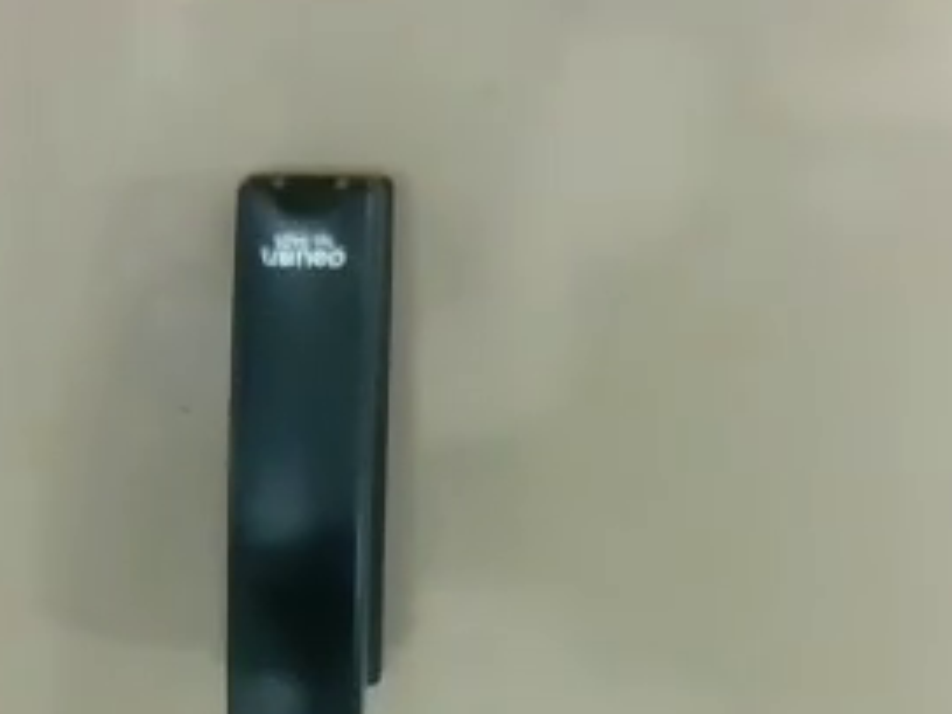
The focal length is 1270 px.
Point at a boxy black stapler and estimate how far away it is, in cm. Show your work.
Location: (313, 281)
Opposite edges: (232, 456), (382, 459)
Apparent size = √((382 − 232)² + (459 − 456)²) = 150 px
Actual size ≈ 2.9 cm
Distance from the camera = focal length × actual size ÷ apparent size = 1270 × 2.9 ÷ 150 = 24.6 cm
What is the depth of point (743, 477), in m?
0.28
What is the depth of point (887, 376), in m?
0.28
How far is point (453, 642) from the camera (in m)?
0.30
